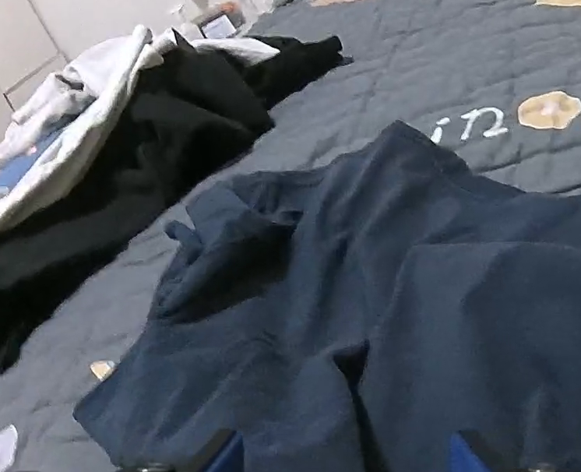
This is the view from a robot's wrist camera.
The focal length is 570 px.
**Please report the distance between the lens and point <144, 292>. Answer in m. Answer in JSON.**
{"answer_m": 0.498}

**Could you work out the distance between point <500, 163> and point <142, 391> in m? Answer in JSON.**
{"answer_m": 0.303}

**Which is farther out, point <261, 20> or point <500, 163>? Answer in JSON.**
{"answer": "point <261, 20>"}

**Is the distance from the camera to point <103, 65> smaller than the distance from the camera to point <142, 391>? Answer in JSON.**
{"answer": false}

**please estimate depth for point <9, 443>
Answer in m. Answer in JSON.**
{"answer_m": 0.408}

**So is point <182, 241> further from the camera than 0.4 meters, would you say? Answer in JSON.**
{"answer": true}

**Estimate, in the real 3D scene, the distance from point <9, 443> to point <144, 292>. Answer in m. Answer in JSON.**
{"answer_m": 0.177}

